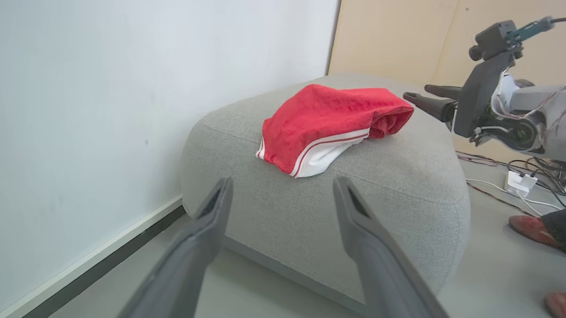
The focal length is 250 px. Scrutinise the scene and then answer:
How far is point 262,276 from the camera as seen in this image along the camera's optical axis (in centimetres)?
57.6

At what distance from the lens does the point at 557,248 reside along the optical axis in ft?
2.43

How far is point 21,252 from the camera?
369 mm

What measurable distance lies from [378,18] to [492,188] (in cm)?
86.6

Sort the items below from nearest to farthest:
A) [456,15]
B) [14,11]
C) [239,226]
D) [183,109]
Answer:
[14,11] → [239,226] → [183,109] → [456,15]

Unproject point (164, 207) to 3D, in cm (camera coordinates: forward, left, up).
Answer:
(64.5, 30.4, -12.6)

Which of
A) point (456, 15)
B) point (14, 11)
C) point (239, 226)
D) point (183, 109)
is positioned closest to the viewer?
point (14, 11)

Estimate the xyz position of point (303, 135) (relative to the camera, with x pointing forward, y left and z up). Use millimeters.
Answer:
(378, -31, 34)

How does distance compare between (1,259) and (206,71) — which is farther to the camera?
(206,71)

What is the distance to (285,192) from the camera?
0.42 m

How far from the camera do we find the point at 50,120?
0.36 m

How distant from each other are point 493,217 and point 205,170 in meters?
0.97

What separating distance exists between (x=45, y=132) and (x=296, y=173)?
37.6cm

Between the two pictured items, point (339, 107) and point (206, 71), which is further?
point (206, 71)

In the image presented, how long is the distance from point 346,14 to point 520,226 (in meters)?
1.07

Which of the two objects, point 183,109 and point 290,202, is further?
point 183,109

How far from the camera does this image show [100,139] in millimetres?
442

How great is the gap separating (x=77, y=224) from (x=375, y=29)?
1259 mm

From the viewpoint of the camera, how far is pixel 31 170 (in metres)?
0.35

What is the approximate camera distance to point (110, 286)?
0.50m

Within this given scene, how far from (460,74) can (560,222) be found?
64.0cm

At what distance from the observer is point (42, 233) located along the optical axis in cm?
39.3

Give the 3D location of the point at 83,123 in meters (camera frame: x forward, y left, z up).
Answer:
(0.407, 0.329, 0.058)
